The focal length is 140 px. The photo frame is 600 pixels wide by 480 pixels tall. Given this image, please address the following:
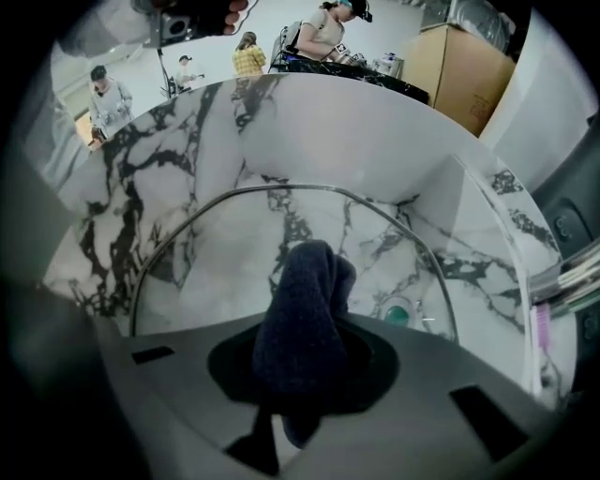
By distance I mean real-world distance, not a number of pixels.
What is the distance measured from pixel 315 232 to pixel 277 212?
0.215 feet

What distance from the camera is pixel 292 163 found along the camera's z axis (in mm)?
217

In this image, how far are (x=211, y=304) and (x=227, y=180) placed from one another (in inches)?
6.95

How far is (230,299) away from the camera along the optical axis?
146 mm

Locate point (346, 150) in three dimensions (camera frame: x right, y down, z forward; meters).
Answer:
(0.061, -0.127, 0.178)

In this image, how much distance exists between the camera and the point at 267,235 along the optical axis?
0.187 meters

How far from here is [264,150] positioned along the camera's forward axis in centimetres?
20.3

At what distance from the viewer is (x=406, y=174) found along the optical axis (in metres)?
0.179

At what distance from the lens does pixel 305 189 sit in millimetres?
234

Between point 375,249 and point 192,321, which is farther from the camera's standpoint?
point 375,249

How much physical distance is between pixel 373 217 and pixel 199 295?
0.273 metres

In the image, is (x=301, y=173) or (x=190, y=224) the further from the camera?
(x=301, y=173)

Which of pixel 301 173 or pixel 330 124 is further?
pixel 301 173

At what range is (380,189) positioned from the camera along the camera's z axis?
0.715 ft

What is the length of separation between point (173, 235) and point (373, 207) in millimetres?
287

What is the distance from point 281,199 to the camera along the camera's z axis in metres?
0.220

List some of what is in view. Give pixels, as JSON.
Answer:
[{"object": "dark cloth", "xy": [303, 324]}]

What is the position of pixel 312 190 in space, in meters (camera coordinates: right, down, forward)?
(0.015, -0.083, 0.234)
